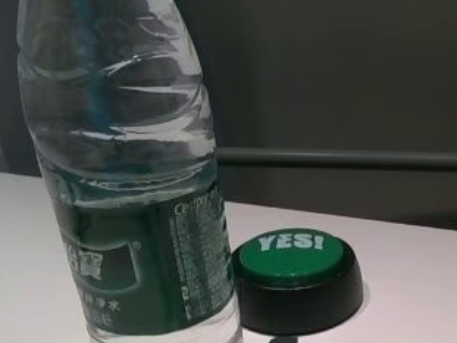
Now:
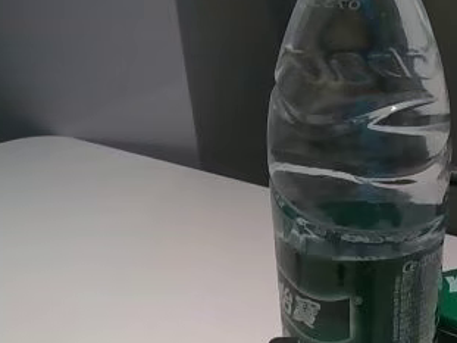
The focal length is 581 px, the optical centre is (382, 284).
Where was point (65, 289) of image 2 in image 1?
out of view
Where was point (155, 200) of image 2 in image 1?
out of view
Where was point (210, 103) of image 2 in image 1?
[10, 104]
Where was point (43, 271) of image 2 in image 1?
out of view
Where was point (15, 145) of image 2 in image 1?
out of view
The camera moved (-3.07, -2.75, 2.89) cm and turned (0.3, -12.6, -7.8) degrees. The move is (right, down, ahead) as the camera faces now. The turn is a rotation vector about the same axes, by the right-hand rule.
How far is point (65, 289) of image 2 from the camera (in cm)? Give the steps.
Match in image 1: out of view, so can't triangulate
Estimated depth ≈ 40.7 cm
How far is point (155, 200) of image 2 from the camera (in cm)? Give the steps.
Match in image 1: out of view, so can't triangulate
Estimated depth ≈ 54.8 cm
